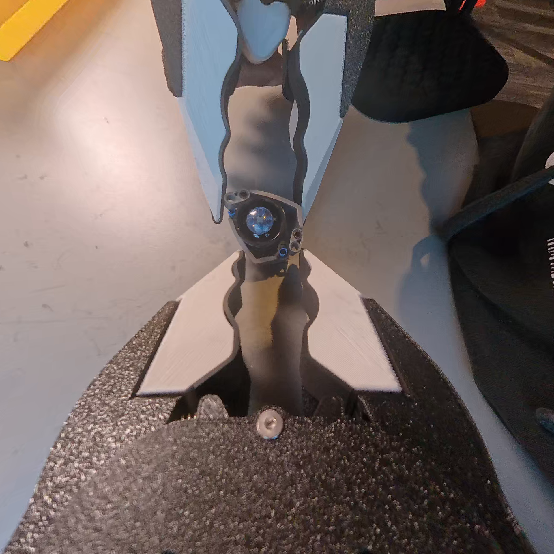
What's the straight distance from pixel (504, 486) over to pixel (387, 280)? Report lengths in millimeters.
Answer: 136 mm
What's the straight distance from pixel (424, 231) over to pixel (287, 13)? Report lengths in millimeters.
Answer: 166 mm
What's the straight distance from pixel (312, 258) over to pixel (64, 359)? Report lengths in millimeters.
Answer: 155 mm
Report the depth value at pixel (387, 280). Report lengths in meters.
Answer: 0.17 m
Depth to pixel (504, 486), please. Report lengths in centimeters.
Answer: 14 cm
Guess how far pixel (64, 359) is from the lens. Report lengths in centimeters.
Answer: 14 cm
